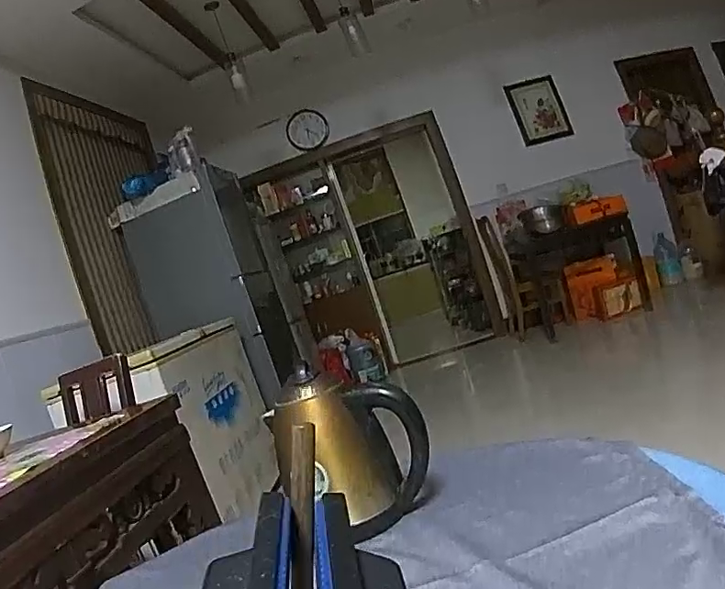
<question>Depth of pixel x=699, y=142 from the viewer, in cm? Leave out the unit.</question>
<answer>447.7</answer>
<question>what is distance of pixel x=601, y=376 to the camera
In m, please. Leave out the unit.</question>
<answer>2.820</answer>
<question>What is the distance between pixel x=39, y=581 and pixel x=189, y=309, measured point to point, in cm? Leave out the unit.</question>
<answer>266.1</answer>
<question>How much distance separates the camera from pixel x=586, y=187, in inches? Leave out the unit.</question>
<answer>179.7</answer>
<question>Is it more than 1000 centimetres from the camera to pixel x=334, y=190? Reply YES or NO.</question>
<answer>NO.</answer>
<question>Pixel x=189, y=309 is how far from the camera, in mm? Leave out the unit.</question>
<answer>3199</answer>
